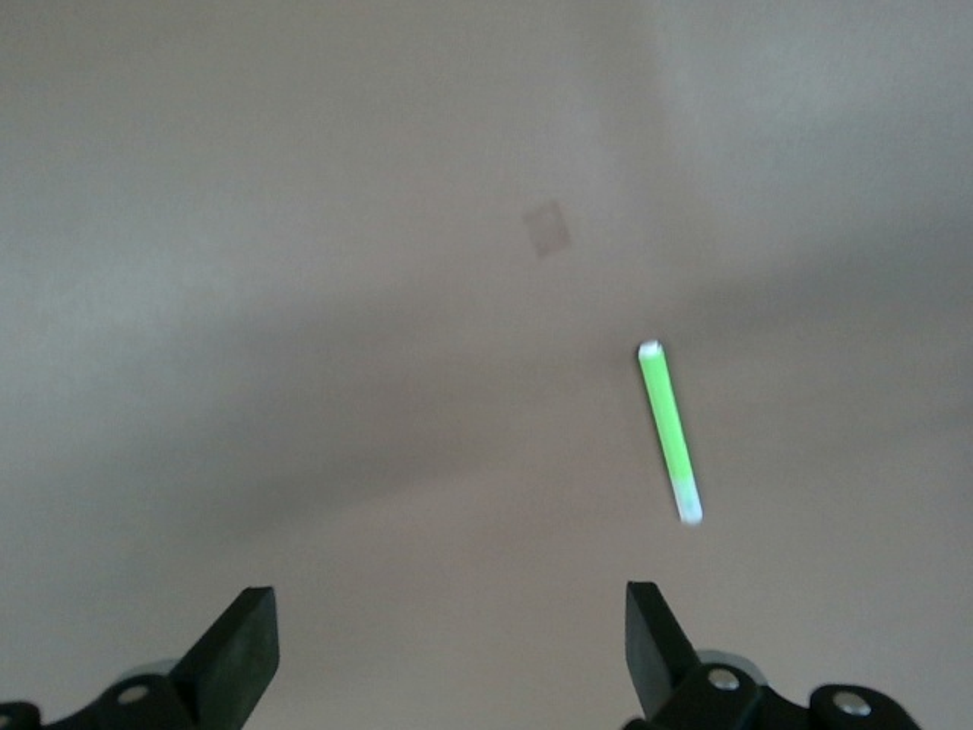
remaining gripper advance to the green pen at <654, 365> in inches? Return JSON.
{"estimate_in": 8.8}

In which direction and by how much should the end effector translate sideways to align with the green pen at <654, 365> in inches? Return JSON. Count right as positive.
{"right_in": 4.5}

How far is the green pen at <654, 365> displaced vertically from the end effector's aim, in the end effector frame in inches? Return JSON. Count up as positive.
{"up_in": 1.8}

